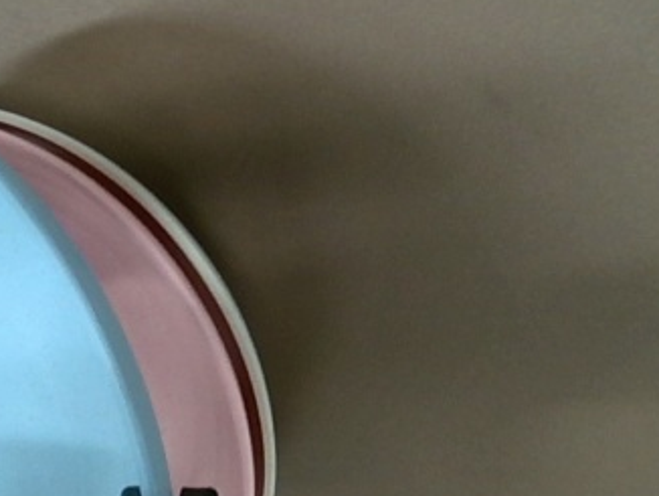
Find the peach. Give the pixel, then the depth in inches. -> not in the image
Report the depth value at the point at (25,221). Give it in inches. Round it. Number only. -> 5
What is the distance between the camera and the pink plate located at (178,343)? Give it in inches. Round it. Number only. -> 8
